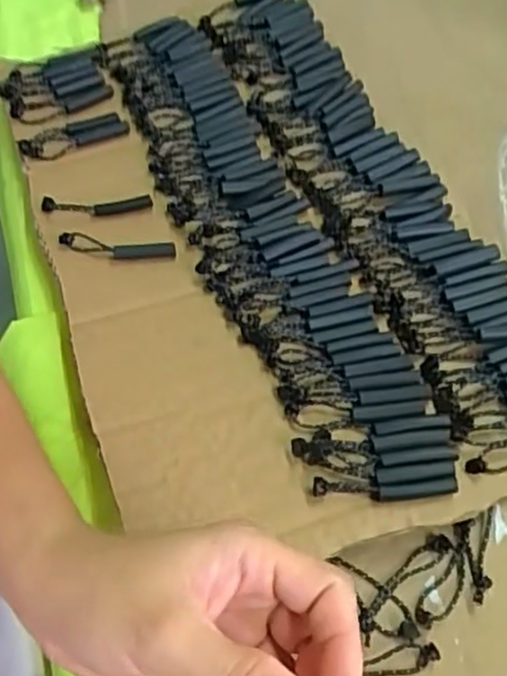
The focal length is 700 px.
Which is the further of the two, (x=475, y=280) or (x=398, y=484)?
(x=475, y=280)

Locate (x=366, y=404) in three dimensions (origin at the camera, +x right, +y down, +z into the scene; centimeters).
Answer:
(5.8, 3.5, 36.3)

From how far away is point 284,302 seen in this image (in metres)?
0.40

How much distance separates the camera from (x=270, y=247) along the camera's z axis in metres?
0.42

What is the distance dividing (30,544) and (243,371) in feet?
0.59

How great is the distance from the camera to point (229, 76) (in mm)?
516

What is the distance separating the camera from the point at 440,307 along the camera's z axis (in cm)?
39.8

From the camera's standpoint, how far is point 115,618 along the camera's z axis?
201mm

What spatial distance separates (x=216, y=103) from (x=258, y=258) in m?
0.15

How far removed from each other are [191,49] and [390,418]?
0.32 m

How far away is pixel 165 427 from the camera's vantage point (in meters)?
0.36

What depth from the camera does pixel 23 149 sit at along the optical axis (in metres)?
0.48

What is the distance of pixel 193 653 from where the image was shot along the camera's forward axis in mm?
195

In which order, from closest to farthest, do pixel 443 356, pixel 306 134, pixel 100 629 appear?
pixel 100 629 < pixel 443 356 < pixel 306 134

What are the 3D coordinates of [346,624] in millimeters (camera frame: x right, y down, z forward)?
(30, 91, 215)

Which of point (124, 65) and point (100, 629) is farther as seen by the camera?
point (124, 65)

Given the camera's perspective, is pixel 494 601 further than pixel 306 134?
No

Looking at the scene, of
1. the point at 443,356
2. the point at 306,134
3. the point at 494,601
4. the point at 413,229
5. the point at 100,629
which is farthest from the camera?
the point at 306,134

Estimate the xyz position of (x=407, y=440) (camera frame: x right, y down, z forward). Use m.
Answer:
(0.077, 0.051, 0.350)

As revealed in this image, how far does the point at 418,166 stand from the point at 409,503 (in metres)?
0.22

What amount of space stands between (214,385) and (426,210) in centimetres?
17.0

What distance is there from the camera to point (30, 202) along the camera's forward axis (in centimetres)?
45.6

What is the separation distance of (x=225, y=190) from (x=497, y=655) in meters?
0.30
